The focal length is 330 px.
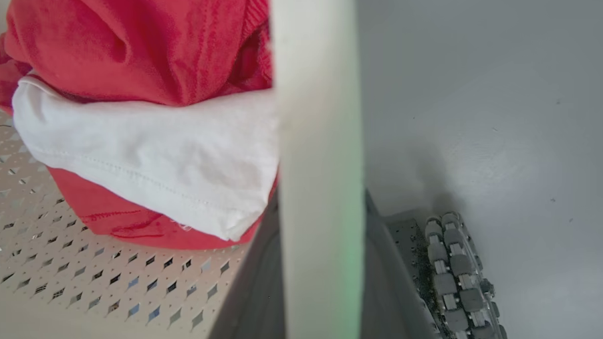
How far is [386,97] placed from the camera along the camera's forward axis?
0.404m

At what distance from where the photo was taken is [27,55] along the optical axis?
0.165m

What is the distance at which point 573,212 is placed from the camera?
392 millimetres

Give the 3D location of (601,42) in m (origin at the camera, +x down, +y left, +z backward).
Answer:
(-0.135, -0.322, -0.320)

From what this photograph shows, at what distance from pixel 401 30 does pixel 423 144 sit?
146 millimetres

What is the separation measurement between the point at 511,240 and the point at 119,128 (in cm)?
47.1

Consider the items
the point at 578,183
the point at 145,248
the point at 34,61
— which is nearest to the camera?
the point at 34,61

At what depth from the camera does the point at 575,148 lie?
363 mm

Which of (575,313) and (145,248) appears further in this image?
(575,313)

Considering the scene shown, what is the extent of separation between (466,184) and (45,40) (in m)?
0.442

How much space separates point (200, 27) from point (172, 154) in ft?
0.213

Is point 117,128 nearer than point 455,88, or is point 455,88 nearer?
point 117,128

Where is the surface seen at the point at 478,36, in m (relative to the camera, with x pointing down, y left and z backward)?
(-0.149, -0.199, -0.349)

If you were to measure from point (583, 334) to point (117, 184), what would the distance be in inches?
23.92

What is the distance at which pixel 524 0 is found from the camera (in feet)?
1.069

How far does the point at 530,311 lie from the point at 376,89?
0.384m

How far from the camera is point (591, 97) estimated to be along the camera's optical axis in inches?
13.40

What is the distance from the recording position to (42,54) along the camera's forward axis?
16.1cm

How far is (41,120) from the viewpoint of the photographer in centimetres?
16.8

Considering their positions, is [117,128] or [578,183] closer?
[117,128]

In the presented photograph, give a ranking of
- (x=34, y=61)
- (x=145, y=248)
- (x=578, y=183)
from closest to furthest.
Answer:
(x=34, y=61), (x=145, y=248), (x=578, y=183)

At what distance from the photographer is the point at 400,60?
38.1 centimetres

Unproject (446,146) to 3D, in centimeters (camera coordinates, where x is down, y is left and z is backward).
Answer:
(-3.0, -18.5, -41.2)
